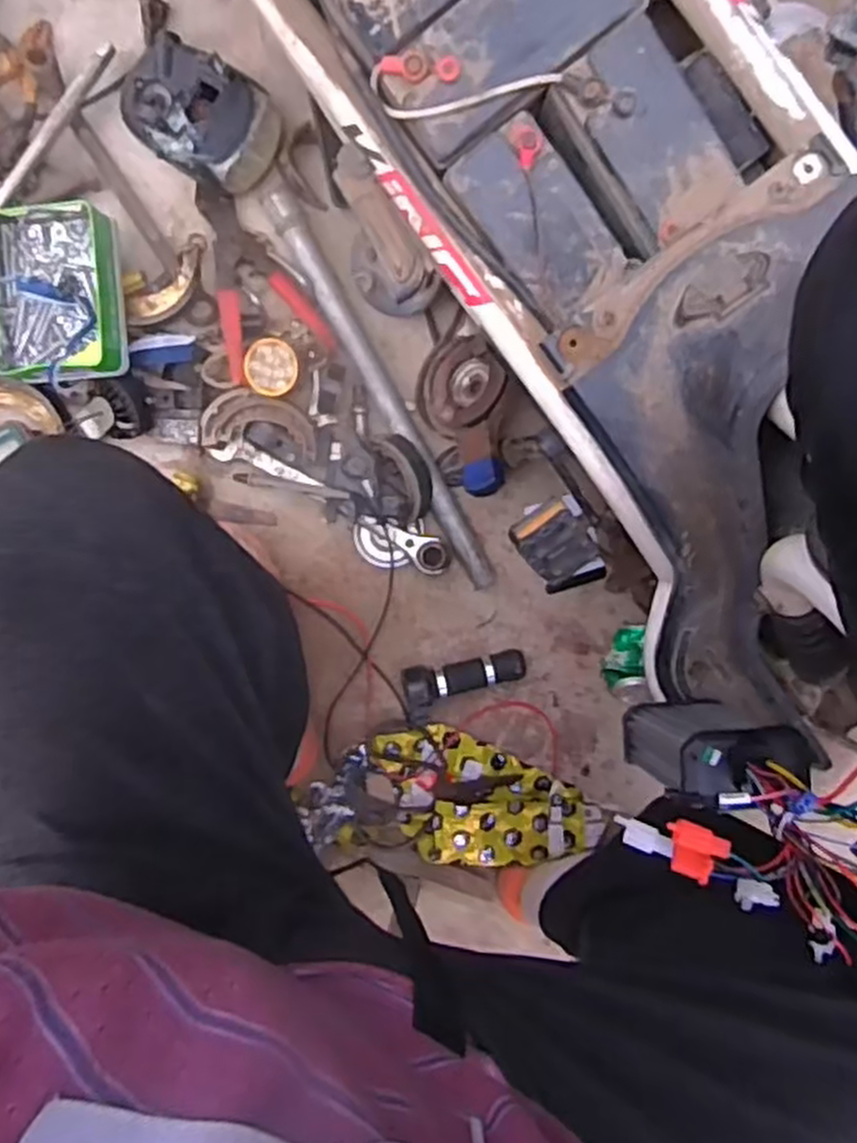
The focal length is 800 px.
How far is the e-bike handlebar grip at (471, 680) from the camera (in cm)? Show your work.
Edges: (402, 692), (526, 662)
Real size ≈ 13.7 cm
Size in the image = √((526 - 402)² + (692 - 662)²) = 128 px
Depth = focal length · real size / size in the image = 800 · 13.7 / 128 = 85.6 cm
